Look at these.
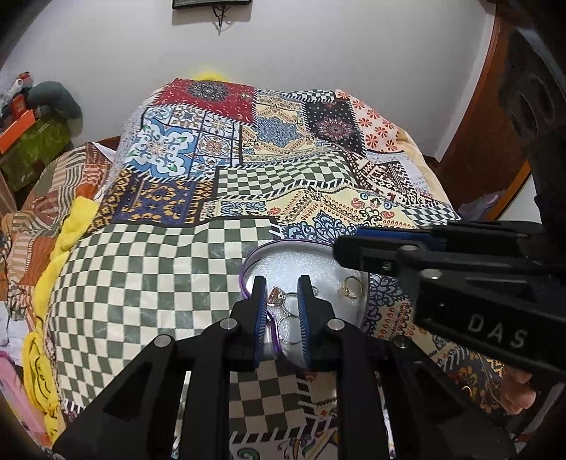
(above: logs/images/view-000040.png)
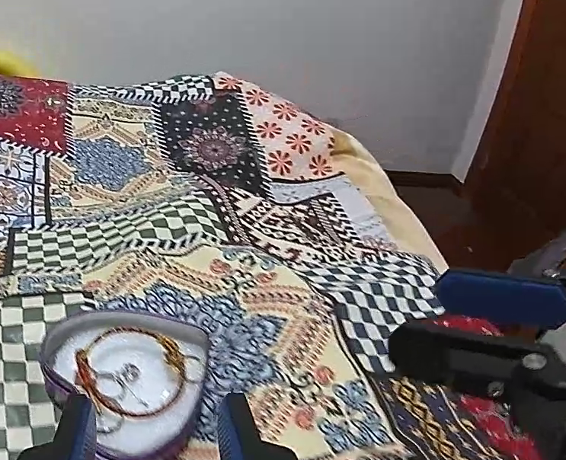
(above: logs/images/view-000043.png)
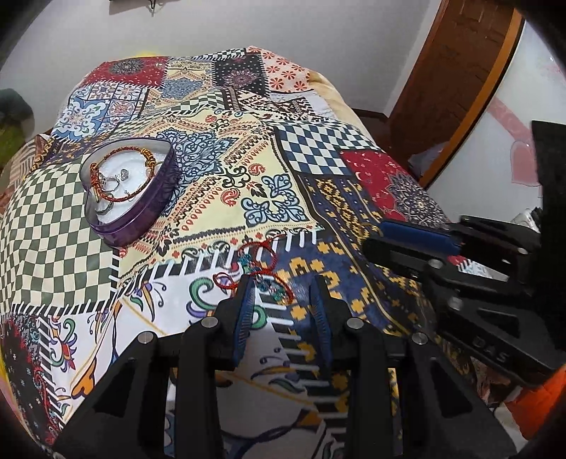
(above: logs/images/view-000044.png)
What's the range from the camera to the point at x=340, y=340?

I'd estimate 7.2 cm.

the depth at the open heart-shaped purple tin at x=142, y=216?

Looks like 14.3 cm.

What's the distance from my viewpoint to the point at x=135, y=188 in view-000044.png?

Looks like 14.8 cm.

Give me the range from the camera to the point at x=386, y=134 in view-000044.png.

171.0 cm, roughly.

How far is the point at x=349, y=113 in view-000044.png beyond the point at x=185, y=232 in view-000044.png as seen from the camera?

By about 35.8 cm.

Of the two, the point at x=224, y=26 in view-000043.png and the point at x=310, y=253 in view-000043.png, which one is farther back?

The point at x=224, y=26 in view-000043.png lies farther out.

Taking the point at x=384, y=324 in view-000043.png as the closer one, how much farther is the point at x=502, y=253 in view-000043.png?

About 153.7 cm.

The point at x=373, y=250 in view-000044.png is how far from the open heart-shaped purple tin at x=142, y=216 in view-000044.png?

Around 16.7 cm.

